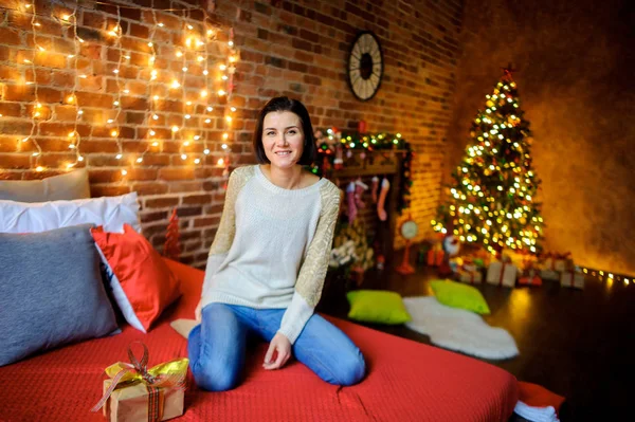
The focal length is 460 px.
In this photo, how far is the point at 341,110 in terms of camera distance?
12.8 ft

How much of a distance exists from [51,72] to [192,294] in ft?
3.81

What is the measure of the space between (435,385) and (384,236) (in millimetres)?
2966

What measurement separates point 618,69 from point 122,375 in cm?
533

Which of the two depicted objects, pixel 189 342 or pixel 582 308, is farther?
pixel 582 308

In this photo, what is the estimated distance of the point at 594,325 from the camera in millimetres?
3279

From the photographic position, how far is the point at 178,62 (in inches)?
100.0

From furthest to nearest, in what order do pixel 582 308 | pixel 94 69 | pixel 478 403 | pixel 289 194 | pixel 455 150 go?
pixel 455 150 > pixel 582 308 > pixel 94 69 > pixel 289 194 > pixel 478 403

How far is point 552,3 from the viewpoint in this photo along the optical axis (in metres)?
5.05

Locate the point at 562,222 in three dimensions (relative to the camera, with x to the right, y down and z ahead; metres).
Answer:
(2.71, 0.13, 5.11)

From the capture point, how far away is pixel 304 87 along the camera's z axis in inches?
136

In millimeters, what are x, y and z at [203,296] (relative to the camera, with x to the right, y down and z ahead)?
(-434, 327, 1763)

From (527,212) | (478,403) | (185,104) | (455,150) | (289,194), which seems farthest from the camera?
(455,150)

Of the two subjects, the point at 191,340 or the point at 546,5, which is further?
the point at 546,5

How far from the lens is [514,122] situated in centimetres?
445

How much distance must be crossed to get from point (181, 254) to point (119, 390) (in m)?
1.67

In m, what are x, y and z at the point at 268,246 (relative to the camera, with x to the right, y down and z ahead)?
(-0.18, 0.13, 1.70)

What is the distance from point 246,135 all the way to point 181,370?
1.99 meters

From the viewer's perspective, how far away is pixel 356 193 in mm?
3957

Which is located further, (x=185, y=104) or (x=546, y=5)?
(x=546, y=5)

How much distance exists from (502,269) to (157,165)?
3089mm

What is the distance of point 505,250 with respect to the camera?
517 centimetres

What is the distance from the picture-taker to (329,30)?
3.62 meters
